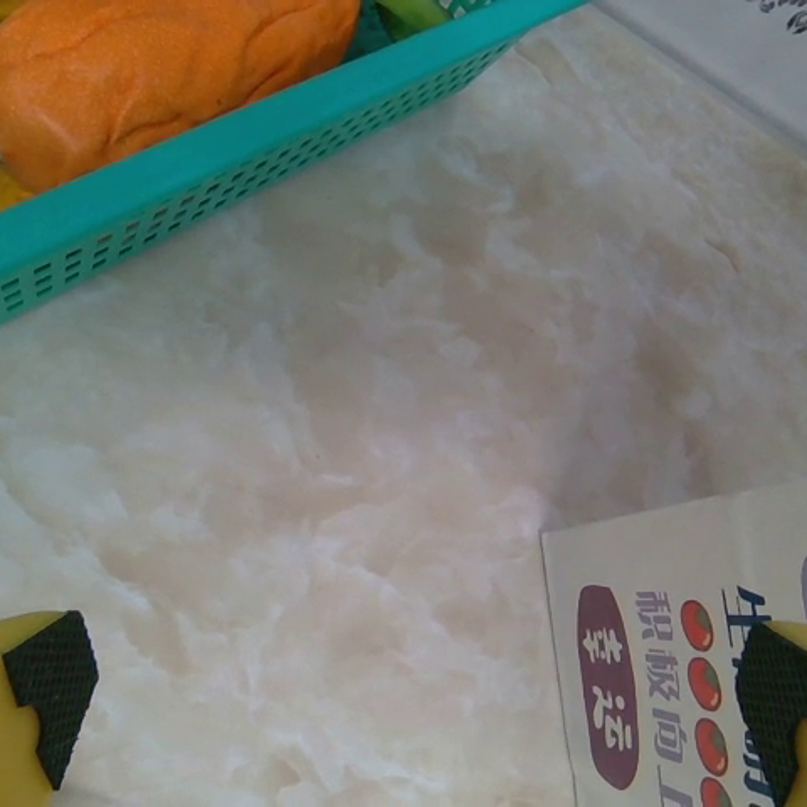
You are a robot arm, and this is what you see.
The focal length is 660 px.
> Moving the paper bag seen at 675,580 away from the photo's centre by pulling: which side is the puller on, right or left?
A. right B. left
A.
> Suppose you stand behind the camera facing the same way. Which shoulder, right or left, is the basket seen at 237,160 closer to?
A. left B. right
A.
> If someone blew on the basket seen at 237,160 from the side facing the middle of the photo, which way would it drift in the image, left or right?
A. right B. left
B.
